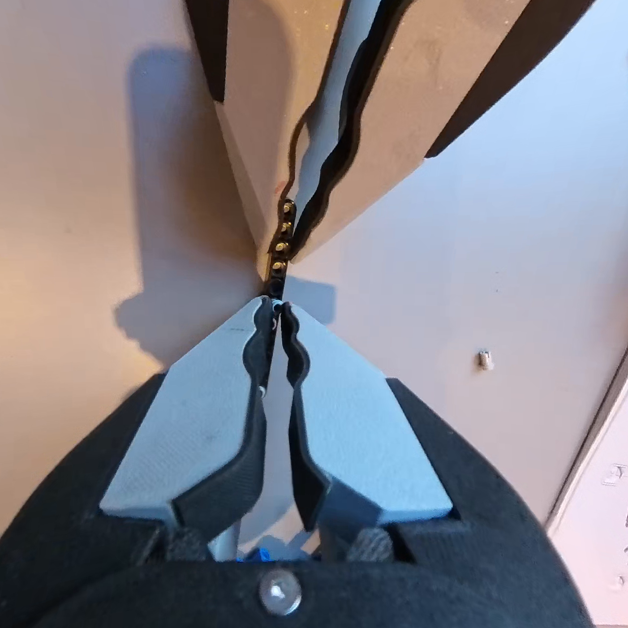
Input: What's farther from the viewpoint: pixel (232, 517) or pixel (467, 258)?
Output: pixel (467, 258)
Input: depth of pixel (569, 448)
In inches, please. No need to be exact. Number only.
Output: 9
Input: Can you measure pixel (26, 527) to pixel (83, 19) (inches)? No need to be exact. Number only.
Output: 6
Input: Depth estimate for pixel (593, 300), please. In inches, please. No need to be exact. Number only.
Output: 9
